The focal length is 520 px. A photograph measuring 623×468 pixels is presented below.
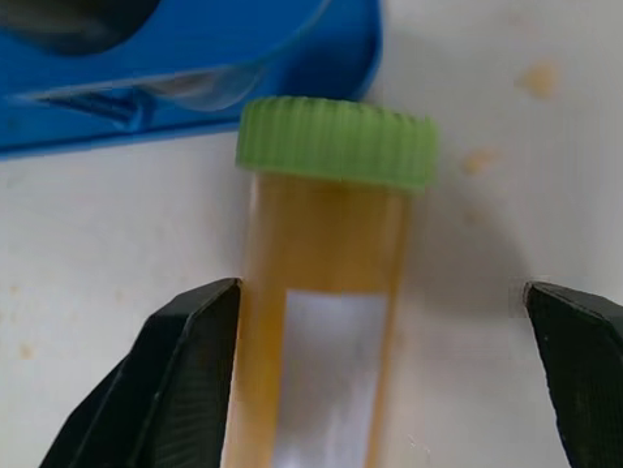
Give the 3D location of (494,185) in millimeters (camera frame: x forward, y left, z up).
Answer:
(105, -38, 10)

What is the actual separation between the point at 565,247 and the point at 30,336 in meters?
0.130

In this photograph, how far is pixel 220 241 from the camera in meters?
0.118

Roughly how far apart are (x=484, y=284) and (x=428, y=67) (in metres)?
0.046

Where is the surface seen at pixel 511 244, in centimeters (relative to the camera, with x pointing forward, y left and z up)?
(10.5, -4.2, -0.2)

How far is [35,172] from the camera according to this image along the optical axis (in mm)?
127

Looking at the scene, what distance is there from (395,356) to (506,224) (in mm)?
37

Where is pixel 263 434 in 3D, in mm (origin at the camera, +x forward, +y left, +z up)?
(98, 9, -39)

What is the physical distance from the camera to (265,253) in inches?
3.75

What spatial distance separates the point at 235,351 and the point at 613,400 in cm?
6.3

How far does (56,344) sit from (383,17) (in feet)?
0.363

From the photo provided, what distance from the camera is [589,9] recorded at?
100 millimetres

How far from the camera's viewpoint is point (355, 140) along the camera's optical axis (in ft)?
0.273

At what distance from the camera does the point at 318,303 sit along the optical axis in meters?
0.092

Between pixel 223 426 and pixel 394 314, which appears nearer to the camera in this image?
pixel 223 426

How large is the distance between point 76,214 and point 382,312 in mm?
78

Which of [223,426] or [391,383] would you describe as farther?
[391,383]

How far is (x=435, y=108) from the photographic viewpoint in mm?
105

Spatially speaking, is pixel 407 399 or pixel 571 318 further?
pixel 407 399

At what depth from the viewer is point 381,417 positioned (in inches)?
4.38

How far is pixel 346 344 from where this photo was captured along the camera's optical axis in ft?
0.308
